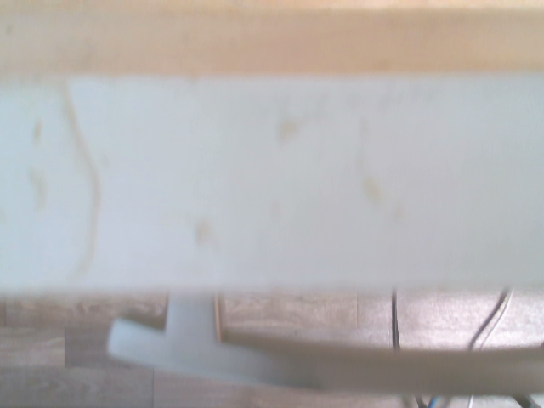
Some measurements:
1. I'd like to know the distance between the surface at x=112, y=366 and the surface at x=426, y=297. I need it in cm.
Best guess: 53.4 cm.
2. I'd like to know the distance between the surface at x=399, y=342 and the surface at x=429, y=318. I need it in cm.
Best guess: 6.5 cm.
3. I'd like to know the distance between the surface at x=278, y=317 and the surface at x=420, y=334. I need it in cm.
Best guess: 23.8 cm.
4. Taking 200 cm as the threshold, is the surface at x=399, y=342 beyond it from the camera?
Nope.
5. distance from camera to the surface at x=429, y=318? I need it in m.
0.865 m from the camera.
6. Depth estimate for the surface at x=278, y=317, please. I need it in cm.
86.2 cm or so.
